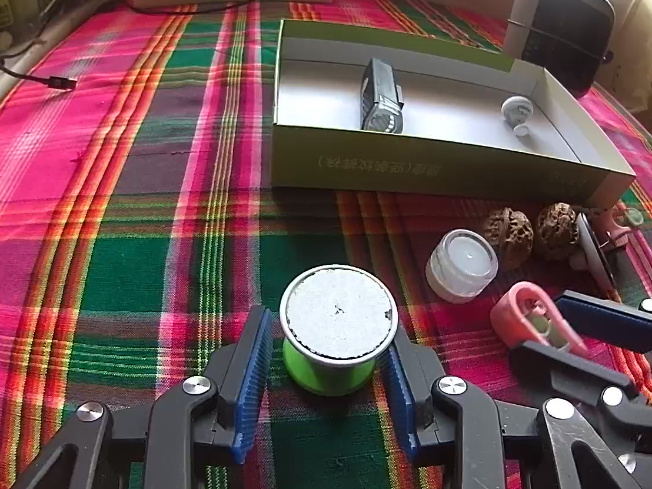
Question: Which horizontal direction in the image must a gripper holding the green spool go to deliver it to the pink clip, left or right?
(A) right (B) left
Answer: (A)

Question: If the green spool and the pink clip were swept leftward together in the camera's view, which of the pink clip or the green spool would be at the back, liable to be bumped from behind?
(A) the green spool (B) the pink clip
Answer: (B)

